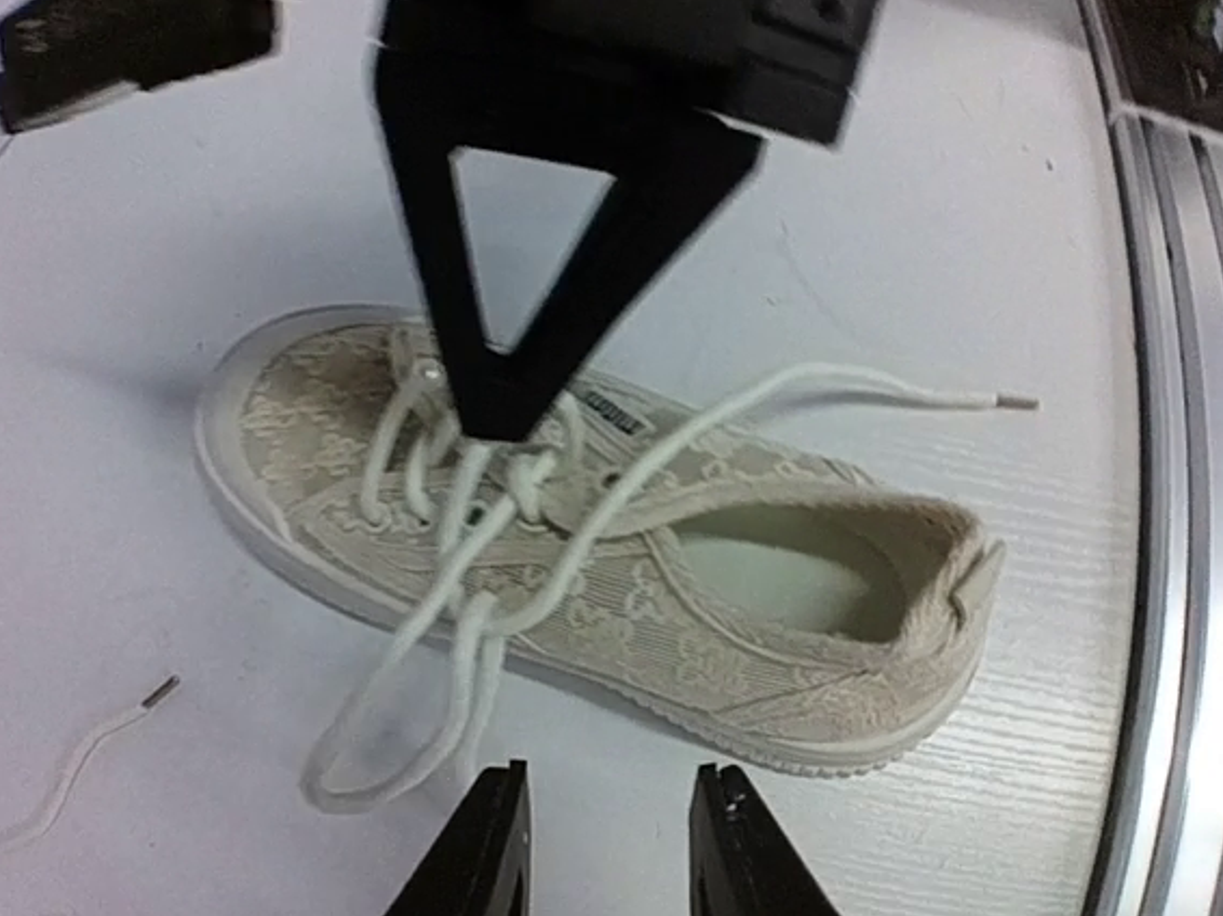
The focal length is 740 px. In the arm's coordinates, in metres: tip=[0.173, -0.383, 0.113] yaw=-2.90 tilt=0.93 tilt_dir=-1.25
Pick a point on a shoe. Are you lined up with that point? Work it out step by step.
Shoe: at (794, 653)
Where the gripper would land, going straight down: (663, 780)
Gap right in the picture ≈ 0.030 m
Gap up in the picture ≈ 0.025 m
Picture right, in the arm's axes = (cos(yaw), sin(yaw)) = (cos(-2.90), sin(-2.90)) = (-0.971, -0.239)
Picture up, in the arm's axes = (-sin(yaw), cos(yaw)) = (0.239, -0.971)
Move = gap right × picture right + gap up × picture up = 0.030 × (-0.971, -0.239) + 0.025 × (0.239, -0.971) = (-0.023, -0.031) m
New position = tip + move = (0.173, -0.383) + (-0.023, -0.031) = (0.150, -0.414) m
Distance to move = √((-0.023)² + (-0.031)²) = 0.039 m
Lined up (within 0.02 m)? 0.039 ≥ 0.02, so no
